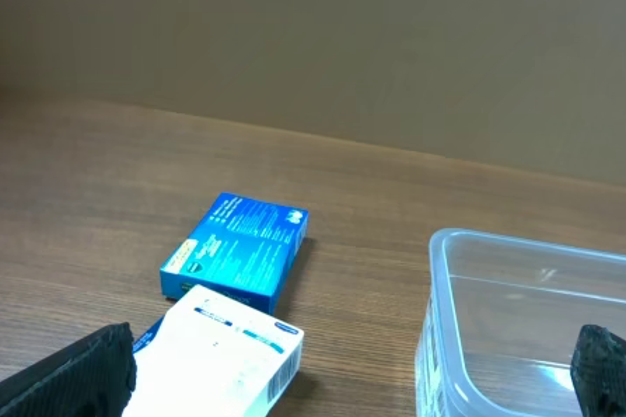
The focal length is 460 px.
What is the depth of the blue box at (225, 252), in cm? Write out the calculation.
Actual span ~ 8.5 cm
Opposite edges: (182, 243), (292, 266)
Span in pixels = sqrt((292 - 182)**2 + (266 - 243)**2) = 112 px
Distance = focal length * actual span / span in pixels = 460 * 8.5 / 112 = 34.9 cm
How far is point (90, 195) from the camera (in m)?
0.435
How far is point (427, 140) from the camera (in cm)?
63.4
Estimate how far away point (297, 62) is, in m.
0.592
